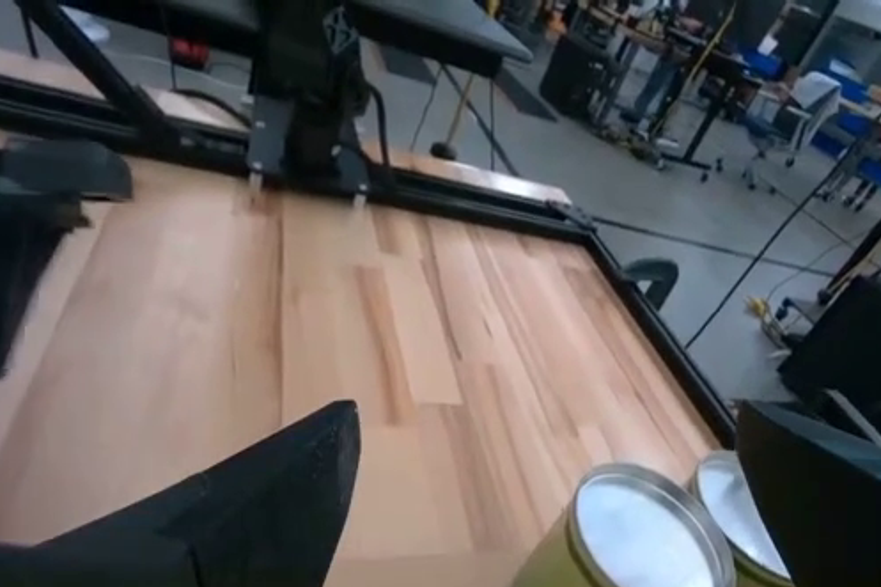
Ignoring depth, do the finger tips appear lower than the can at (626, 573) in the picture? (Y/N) N.
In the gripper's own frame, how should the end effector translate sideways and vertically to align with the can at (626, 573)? 32 mm right / 97 mm down.
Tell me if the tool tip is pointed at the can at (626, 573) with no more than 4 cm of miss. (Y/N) N.
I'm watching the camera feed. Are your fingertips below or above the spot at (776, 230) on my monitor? Below.
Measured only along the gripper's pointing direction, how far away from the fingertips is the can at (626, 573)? 61 mm.
